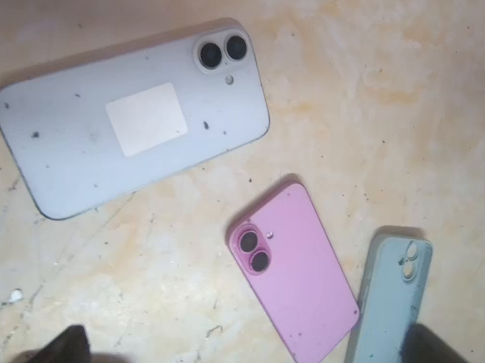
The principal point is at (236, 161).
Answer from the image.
Give the 3D coordinates of the white phone relative to the camera origin, in m, with the axis convention x right, y down, z forward.
(-0.099, -0.012, 0.170)
Along the camera's axes (x right, y down, z forward), how many m is the sticker from the gripper's fingertips in x, in y, and in z? Make each value positive if it lies on that axis's positive side of the fingertips.
(-0.056, -0.074, 0.094)
